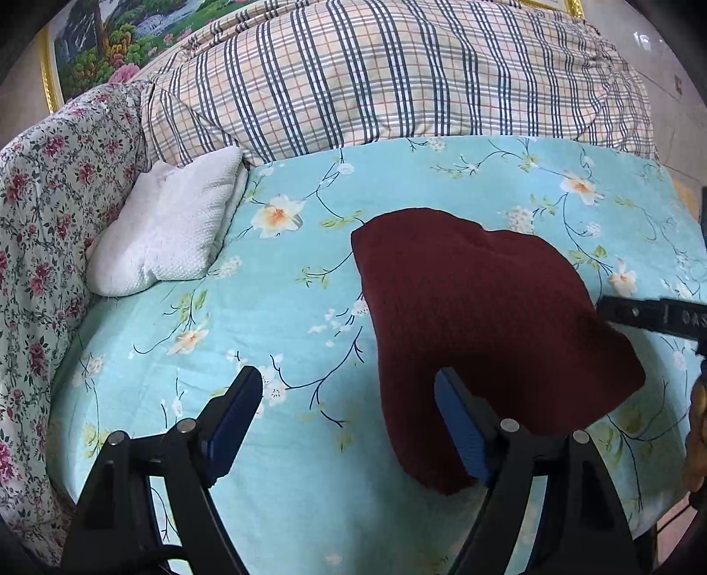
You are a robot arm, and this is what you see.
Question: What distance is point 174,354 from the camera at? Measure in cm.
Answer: 28.2cm

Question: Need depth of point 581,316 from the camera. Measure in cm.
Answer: 18.0cm

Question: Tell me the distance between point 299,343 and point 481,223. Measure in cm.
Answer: 29.7cm

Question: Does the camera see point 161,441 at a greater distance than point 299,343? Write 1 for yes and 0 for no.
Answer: 0

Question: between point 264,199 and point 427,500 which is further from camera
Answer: Point 264,199

